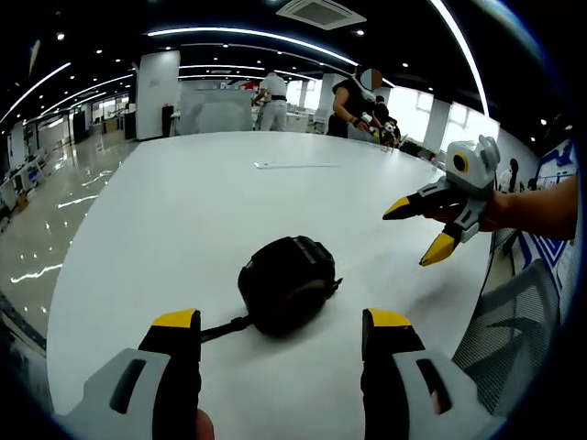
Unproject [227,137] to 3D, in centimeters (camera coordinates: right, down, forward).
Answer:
(-30.1, -40.8, 83.0)

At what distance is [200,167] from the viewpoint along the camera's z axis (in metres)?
0.481

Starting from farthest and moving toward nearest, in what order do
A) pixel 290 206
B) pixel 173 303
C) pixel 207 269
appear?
pixel 290 206 > pixel 207 269 > pixel 173 303

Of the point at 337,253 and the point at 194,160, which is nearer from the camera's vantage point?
the point at 337,253

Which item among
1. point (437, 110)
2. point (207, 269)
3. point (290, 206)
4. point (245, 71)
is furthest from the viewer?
point (245, 71)

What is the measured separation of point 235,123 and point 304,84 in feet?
19.071

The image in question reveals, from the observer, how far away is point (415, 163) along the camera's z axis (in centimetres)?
120.0

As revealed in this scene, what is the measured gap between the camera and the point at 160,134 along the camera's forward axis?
329.5 centimetres

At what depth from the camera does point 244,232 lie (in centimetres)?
28.8

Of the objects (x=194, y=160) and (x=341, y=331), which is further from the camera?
(x=194, y=160)

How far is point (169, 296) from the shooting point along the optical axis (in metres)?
0.175

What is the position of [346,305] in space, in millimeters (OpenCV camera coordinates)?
(65, 97, 205)

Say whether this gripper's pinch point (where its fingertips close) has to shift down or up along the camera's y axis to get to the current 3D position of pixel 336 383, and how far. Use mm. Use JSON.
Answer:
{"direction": "down", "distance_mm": 88}

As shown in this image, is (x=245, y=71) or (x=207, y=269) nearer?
(x=207, y=269)

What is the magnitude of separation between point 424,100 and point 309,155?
5660 millimetres

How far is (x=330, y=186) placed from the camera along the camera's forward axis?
19.00 inches

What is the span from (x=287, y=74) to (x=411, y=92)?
395.1 centimetres

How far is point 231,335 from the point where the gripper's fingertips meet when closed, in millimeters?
89

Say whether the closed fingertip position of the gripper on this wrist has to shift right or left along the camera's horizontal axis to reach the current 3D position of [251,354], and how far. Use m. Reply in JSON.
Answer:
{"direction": "left", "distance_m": 0.039}

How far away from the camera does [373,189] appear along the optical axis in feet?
1.729

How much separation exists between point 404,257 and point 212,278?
0.981 feet

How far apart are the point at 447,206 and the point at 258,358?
0.957 ft

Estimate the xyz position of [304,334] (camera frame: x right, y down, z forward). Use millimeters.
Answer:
(14, 112, 172)

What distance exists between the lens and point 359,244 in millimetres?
305

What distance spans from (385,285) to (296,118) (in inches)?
140.64

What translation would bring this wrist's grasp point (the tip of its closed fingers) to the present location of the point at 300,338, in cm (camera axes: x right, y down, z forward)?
(0.7, 5.5, 5.1)

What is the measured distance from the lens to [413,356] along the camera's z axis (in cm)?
5.2
